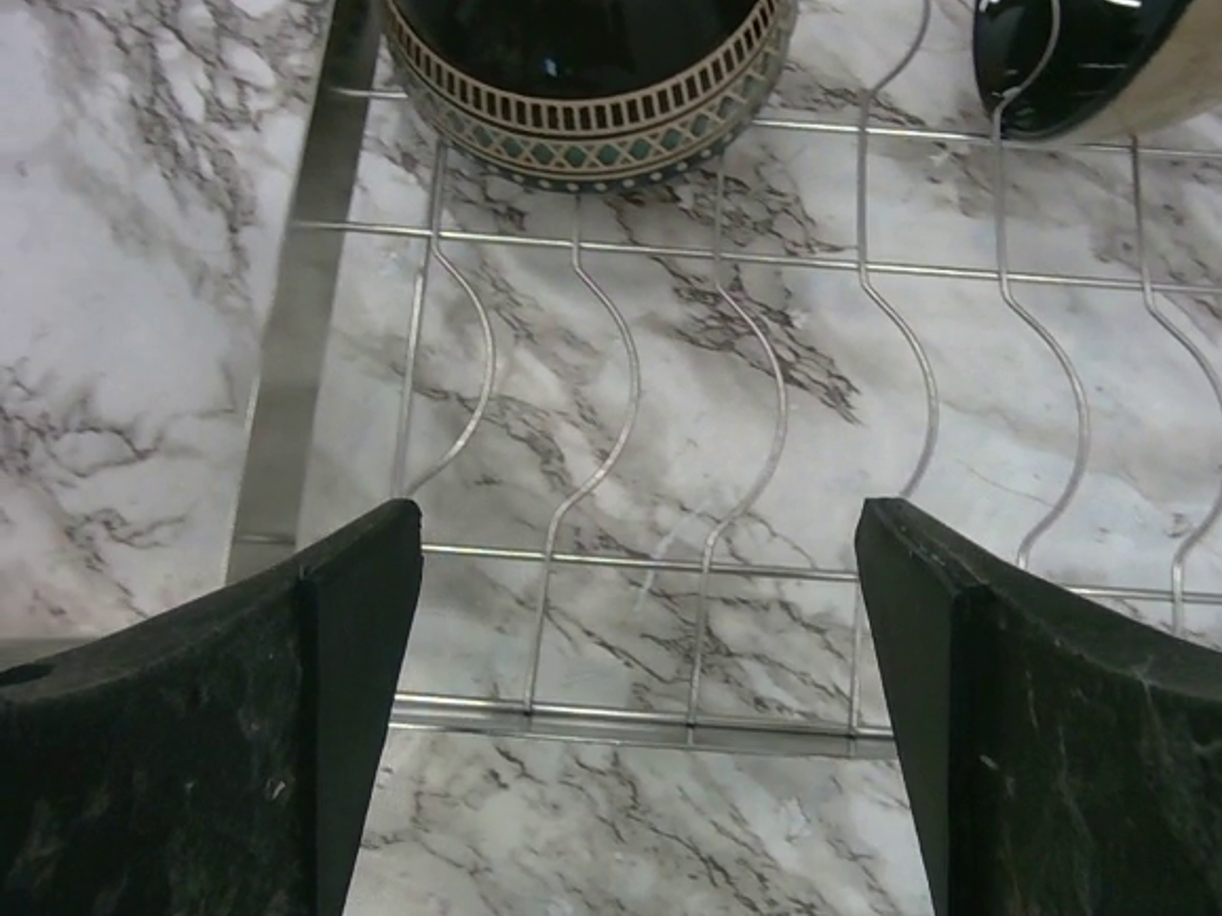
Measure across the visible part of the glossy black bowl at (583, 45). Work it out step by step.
Real size ≈ 9.8 cm
Edges: (391, 47), (786, 47)
Size in the image = 786 - 391 = 395 px
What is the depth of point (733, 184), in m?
0.276
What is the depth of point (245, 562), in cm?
24.6
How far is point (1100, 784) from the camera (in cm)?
6.8
